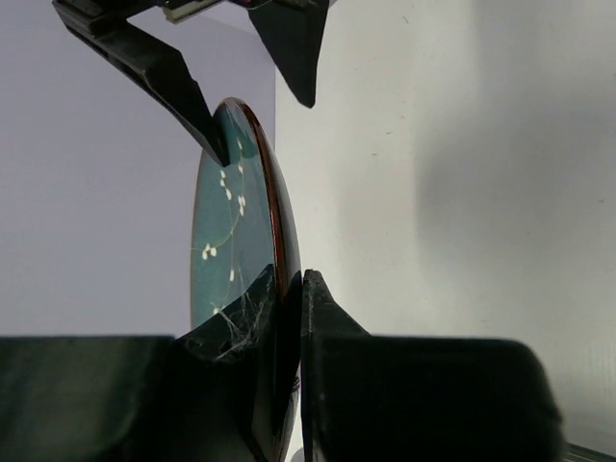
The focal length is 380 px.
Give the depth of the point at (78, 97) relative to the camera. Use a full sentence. Seen from the camera, the point at (78, 97) lies at a depth of 0.601 m.
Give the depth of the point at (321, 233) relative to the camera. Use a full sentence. Seen from the camera, the point at (321, 233) lies at a depth of 0.627 m.
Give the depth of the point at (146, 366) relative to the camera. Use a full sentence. Seen from the camera, the point at (146, 366) lies at a depth of 0.033 m.
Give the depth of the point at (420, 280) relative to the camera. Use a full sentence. Seen from the camera, the point at (420, 280) lies at a depth of 0.451 m.
